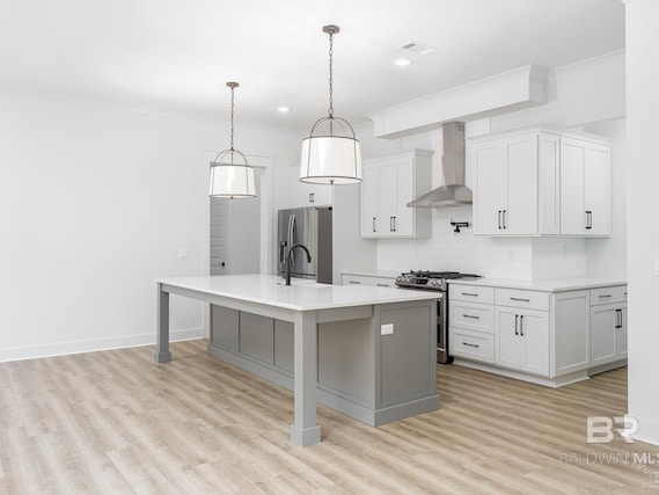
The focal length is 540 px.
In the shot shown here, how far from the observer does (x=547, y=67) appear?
4884 mm

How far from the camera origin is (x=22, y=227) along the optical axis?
18.4 ft

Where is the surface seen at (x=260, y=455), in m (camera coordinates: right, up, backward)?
(-0.39, -1.18, -3.09)

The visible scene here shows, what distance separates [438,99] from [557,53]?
4.70 feet

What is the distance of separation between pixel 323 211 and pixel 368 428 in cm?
374

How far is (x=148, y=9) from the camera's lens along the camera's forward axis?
3666 millimetres

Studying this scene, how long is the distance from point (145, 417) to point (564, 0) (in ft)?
12.9

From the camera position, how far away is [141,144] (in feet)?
20.7

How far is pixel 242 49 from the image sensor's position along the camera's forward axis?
14.4 ft

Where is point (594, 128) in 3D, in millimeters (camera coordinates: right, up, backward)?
(2734, 1230, -5587)

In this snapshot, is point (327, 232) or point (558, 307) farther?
point (327, 232)

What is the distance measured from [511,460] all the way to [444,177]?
11.5 feet

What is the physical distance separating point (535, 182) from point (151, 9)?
3.40m

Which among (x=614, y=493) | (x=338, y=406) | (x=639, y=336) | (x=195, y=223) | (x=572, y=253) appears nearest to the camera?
(x=614, y=493)

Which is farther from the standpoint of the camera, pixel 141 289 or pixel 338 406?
pixel 141 289

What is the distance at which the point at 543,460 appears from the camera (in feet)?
9.72

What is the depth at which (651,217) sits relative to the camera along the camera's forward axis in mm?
3234

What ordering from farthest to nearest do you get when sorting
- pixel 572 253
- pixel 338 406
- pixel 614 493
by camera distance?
pixel 572 253
pixel 338 406
pixel 614 493

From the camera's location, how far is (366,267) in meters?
7.00

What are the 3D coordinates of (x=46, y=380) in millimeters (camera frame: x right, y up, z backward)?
(-2441, -1150, -4727)

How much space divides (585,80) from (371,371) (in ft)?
10.7

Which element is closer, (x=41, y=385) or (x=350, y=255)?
(x=41, y=385)

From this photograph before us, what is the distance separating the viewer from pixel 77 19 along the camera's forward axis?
12.6ft
